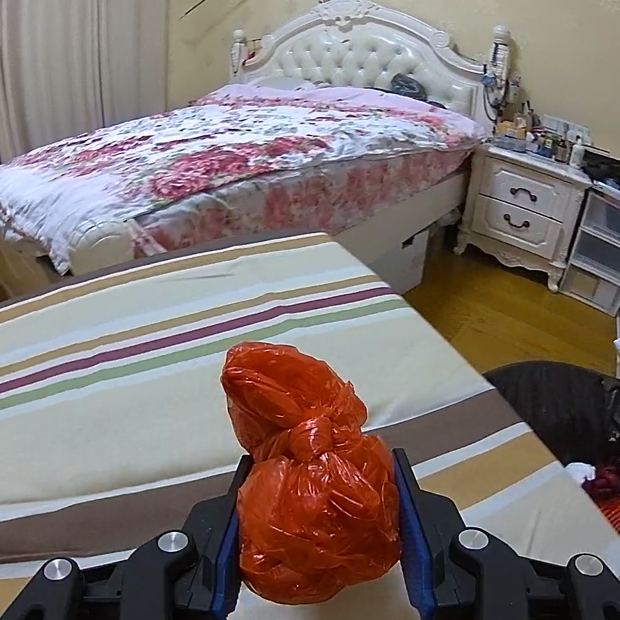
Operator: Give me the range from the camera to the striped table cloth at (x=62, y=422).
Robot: 20.4 cm
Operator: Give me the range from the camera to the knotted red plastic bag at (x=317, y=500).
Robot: 8.0 cm
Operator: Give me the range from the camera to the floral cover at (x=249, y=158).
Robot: 68.7 cm
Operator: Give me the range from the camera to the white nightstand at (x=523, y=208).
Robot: 146.8 cm
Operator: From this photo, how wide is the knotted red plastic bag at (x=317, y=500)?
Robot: 3.5 cm
